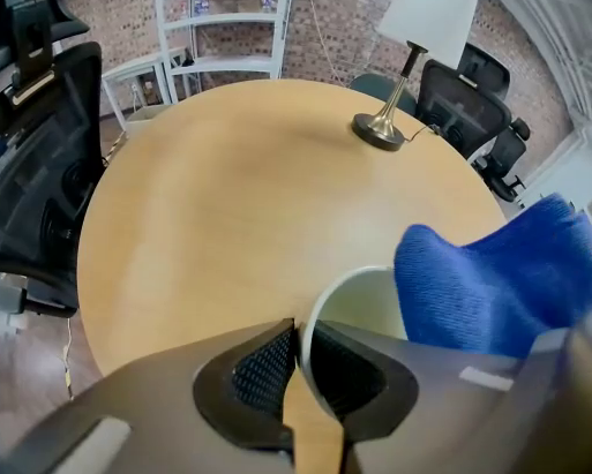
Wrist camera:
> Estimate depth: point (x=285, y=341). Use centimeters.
approx. 8.9 cm
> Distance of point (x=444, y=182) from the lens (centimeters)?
approx. 32.2 cm
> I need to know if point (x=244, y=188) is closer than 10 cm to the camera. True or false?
false
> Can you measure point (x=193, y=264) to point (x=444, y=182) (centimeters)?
approx. 50.3 cm
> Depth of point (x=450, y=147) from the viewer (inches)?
approx. 18.4 in
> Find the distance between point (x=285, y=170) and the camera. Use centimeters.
approx. 25.0 cm
